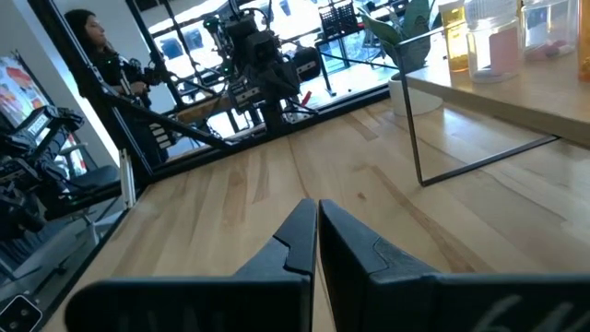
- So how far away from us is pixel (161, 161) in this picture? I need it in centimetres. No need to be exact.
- 78 cm.
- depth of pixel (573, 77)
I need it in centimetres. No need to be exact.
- 18 cm.
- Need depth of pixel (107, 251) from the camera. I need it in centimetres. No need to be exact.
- 49 cm.
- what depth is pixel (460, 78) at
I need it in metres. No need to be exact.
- 0.25 m.
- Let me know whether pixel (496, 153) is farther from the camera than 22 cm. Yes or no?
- Yes.
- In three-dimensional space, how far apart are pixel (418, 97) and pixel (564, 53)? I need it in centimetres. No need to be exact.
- 36 cm.
